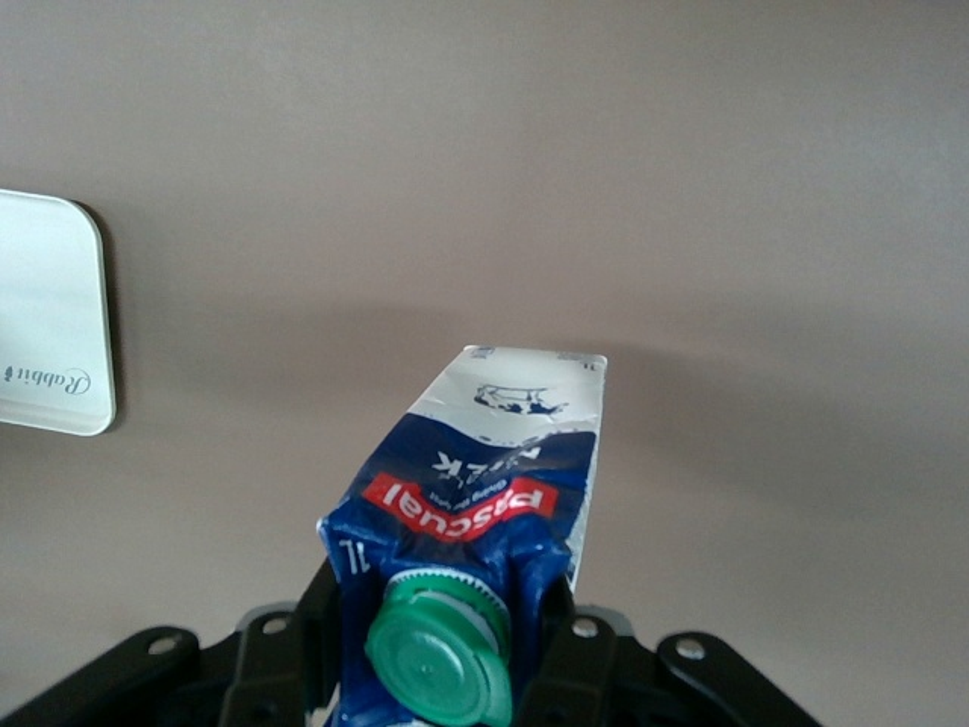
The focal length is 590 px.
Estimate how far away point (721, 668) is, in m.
0.10
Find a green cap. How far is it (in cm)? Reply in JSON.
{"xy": [439, 639], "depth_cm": 12.2}
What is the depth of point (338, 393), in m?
0.52
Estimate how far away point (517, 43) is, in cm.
41.9
